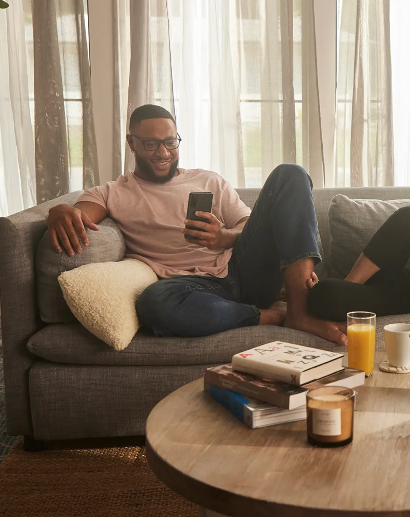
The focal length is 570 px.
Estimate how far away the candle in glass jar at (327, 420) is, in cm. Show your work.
Edges: (330, 386), (330, 446)
Actual span ≈ 9.1 cm
Apparent span = 446 − 386 = 60 px
Distance from the camera = focal length × actual span / apparent span = 570 × 9.1 / 60 = 86.5 cm
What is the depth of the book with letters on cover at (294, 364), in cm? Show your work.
Edges: (235, 354), (335, 373)
Actual span ≈ 18.1 cm
Apparent span = √((335 − 235)² + (373 − 354)²) = 102 px
Distance from the camera = focal length × actual span / apparent span = 570 × 18.1 / 102 = 101.1 cm
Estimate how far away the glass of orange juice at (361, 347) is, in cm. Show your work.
Edges: (366, 311), (366, 376)
Actual span ≈ 13.3 cm
Apparent span = 376 − 311 = 65 px
Distance from the camera = focal length × actual span / apparent span = 570 × 13.3 / 65 = 116.6 cm
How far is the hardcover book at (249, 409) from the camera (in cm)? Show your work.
Edges: (204, 388), (306, 409)
Actual span ≈ 17.2 cm
Apparent span = √((306 − 204)² + (409 − 388)²) = 104 px
Distance from the camera = focal length × actual span / apparent span = 570 × 17.2 / 104 = 94.3 cm
